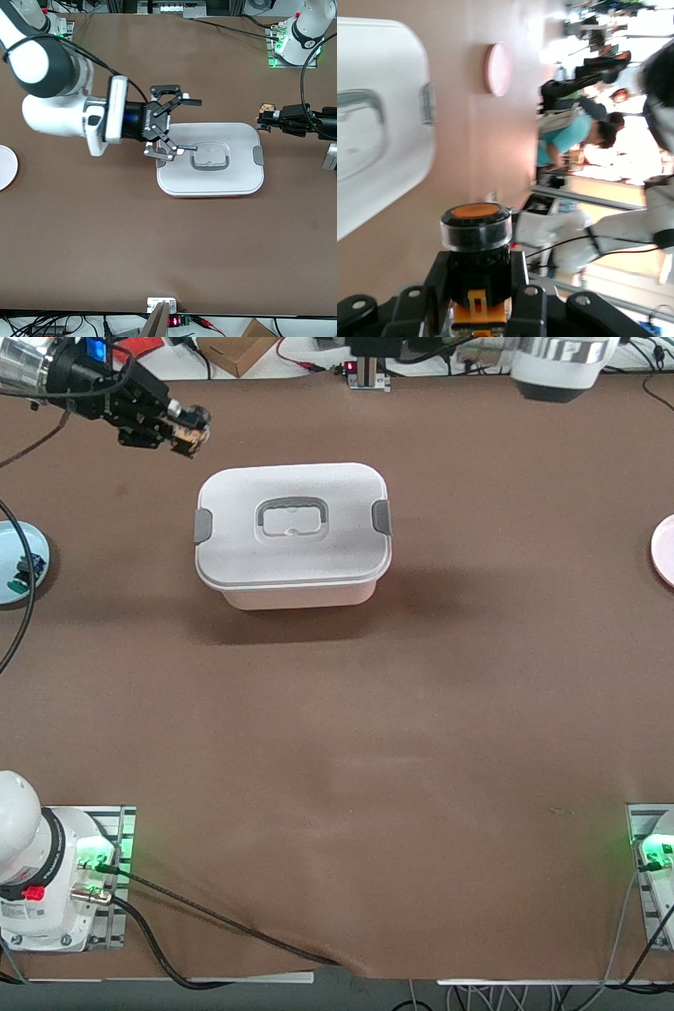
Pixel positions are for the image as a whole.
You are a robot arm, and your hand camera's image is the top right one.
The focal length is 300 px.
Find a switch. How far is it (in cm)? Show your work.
Location: (476, 237)
Endpoints: (441, 231), (511, 223)
Size in the image = √((511 - 441)² + (231 - 223)²) = 70 px
Actual size ≈ 3.2 cm
Depth = focal length · actual size / size in the image = 300 · 3.2 / 70 = 13.7 cm
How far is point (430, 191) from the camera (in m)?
0.785
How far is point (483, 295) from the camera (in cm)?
12.6
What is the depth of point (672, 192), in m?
0.708
